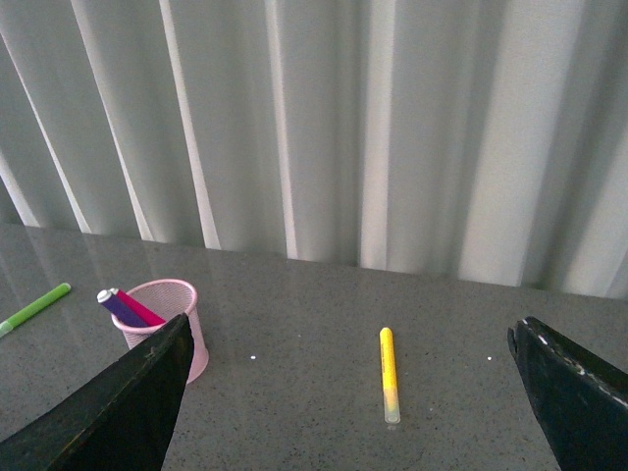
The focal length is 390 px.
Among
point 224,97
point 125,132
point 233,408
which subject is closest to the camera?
point 233,408

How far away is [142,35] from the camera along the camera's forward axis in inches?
23.60

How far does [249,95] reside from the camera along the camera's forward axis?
61.5 cm

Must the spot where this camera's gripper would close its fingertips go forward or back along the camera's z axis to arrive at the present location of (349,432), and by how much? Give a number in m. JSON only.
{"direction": "forward", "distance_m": 0.298}

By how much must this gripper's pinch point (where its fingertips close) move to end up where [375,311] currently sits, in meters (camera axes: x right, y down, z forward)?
(0.081, 0.081, 0.467)

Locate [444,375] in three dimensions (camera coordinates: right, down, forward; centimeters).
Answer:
(15.4, 15.9, 45.8)

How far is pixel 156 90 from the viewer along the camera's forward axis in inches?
25.25

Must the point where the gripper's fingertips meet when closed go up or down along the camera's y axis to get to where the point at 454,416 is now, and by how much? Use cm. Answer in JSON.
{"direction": "down", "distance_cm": 16.3}

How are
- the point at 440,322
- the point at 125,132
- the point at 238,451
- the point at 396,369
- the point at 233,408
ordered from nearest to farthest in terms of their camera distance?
the point at 238,451, the point at 233,408, the point at 396,369, the point at 440,322, the point at 125,132

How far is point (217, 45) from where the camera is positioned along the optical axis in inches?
22.21

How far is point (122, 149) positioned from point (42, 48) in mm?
202

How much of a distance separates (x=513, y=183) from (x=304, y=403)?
0.403 m

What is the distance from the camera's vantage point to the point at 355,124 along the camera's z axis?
1.950ft

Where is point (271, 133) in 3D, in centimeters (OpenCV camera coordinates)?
(-6.9, -17.2, 63.2)

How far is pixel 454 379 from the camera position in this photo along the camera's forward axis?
45.2cm

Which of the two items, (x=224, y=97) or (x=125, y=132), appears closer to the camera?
(x=224, y=97)

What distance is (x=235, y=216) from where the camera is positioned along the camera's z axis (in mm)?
706

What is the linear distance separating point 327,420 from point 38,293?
0.525m

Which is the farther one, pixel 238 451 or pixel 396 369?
pixel 396 369

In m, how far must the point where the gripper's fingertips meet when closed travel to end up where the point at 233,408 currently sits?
0.379

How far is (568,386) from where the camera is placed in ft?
0.258

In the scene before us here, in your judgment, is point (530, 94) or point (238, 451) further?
point (530, 94)

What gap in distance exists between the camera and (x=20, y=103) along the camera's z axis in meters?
0.711

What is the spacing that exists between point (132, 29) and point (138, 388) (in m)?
0.672

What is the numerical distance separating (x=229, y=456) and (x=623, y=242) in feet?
1.910

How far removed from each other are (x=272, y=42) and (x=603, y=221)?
1.716 ft

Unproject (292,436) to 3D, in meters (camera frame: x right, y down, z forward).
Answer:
(-0.022, 0.200, 0.398)
